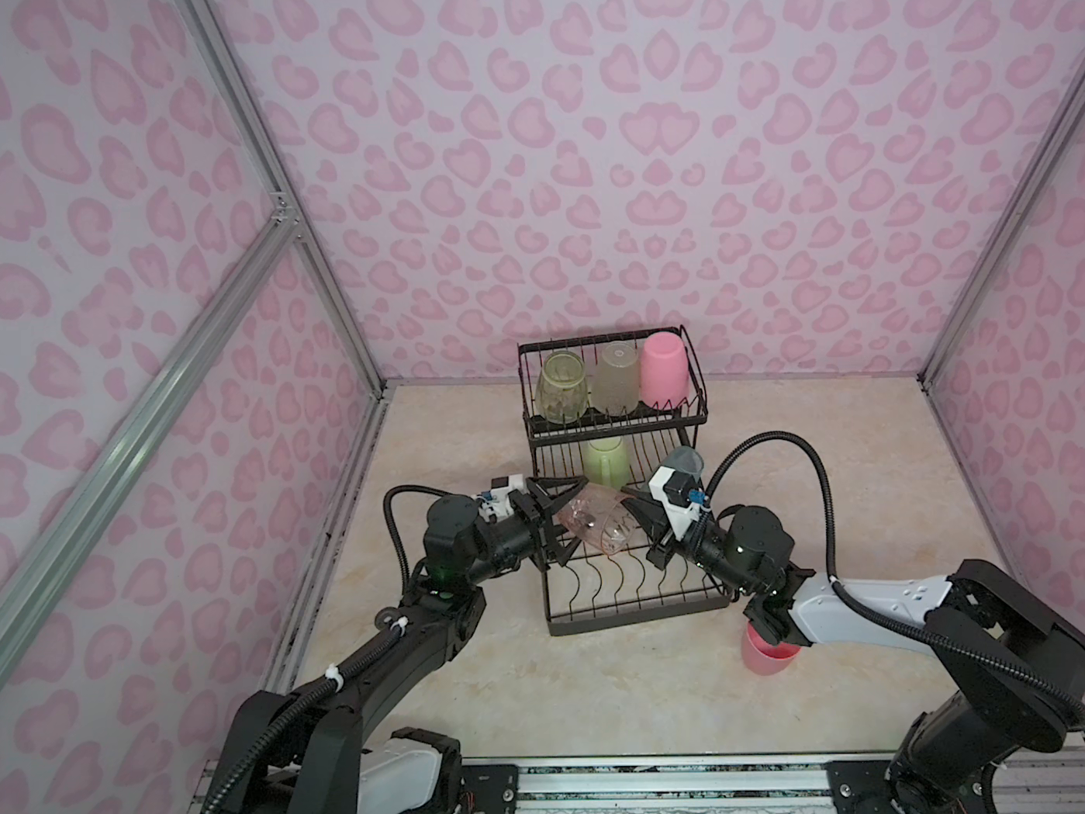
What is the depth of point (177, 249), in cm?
73.7
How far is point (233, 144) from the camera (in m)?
0.837
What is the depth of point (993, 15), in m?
0.777
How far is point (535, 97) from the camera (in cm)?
85.6
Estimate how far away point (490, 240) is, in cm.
101.8
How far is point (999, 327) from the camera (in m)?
1.058
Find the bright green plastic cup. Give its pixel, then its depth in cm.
(563, 395), 84.7 cm
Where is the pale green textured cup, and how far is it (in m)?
(614, 378), 0.872 m
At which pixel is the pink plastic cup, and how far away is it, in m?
(664, 373), 0.878 m
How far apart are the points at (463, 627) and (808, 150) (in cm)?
85.1
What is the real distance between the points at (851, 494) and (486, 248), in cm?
78.7
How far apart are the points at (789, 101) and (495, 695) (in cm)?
97.2
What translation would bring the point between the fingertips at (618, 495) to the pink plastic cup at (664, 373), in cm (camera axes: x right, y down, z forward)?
6.8, -17.2, 10.4
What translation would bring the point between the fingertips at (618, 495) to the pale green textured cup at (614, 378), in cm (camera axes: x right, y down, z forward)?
-0.7, -16.5, 9.8
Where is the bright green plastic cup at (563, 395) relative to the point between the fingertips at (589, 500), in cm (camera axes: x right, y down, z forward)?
-4.2, -14.6, 5.4
